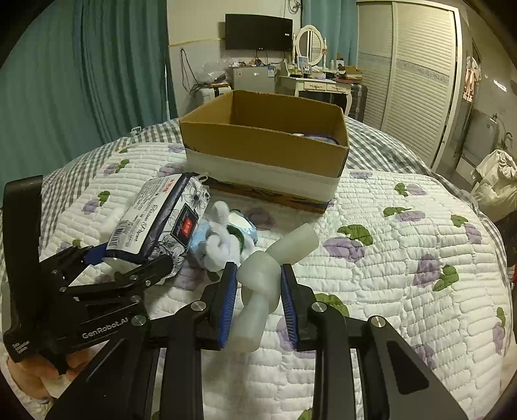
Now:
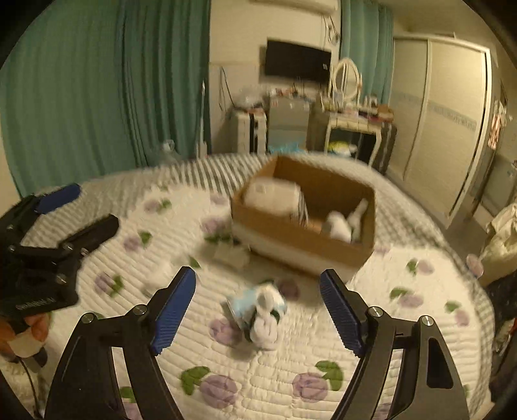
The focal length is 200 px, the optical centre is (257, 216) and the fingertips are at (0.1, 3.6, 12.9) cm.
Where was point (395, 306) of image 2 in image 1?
[392, 222]
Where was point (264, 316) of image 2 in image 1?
[219, 233]
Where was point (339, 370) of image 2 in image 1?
[342, 305]
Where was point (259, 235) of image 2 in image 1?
[214, 157]
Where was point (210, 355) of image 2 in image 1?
[166, 303]
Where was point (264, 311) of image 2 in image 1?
[217, 226]
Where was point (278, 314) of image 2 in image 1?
[241, 234]
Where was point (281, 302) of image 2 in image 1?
[248, 228]
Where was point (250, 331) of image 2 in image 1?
[204, 257]
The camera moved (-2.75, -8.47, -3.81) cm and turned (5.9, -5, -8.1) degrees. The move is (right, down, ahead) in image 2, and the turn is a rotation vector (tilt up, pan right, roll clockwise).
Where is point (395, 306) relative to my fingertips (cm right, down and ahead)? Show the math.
Same point in image 1: (392, 222)
Lens distortion: too large to triangulate
Depth ≈ 23.8 cm
Right of the camera ≈ 21.9 cm
Down from the camera ≈ 14.2 cm
From the fingertips = (right, down, depth) − fingertips = (21.9, 14.2, 23.8) − (0.1, 3.6, 12.9) = (21.8, 10.6, 10.9) cm
Would closing now pinch that exact spot? no
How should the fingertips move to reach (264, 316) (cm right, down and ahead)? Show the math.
Same point in image 1: (219, 233)
Lens distortion: too large to triangulate
Depth ≈ 20.3 cm
Right of the camera ≈ 0.7 cm
Down from the camera ≈ 11.1 cm
From the fingertips = (right, down, depth) − fingertips = (0.7, 11.1, 20.3) − (0.1, 3.6, 12.9) = (0.6, 7.5, 7.4) cm
Would closing now pinch that exact spot? no
